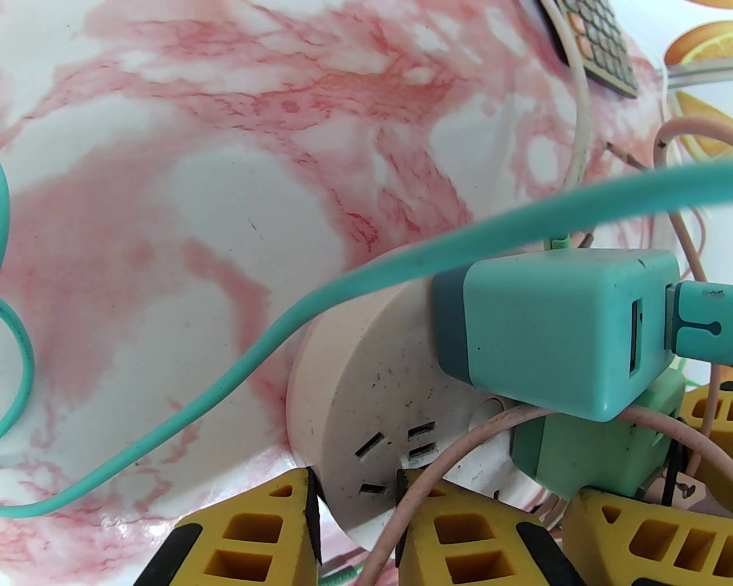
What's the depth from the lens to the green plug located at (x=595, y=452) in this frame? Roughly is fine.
about 7 cm
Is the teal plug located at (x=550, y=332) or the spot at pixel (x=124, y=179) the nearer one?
the teal plug located at (x=550, y=332)
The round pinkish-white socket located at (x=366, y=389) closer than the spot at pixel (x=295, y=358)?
yes
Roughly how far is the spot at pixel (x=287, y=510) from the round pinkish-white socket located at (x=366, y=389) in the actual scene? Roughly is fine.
about 3 cm
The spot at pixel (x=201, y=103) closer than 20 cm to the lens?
yes
